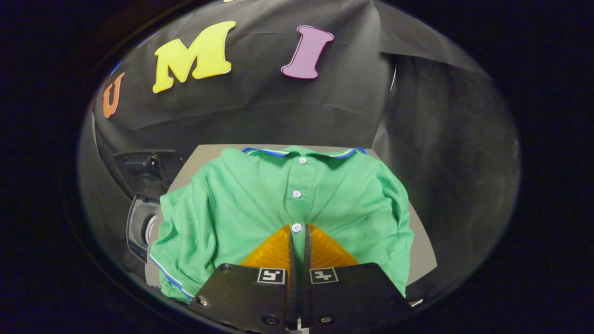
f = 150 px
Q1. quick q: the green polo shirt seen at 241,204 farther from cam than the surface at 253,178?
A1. no

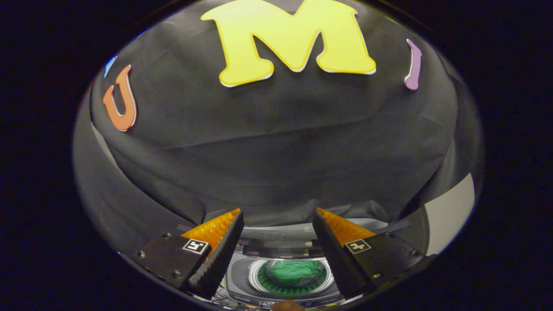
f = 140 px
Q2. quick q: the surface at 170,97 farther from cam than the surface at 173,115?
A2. no

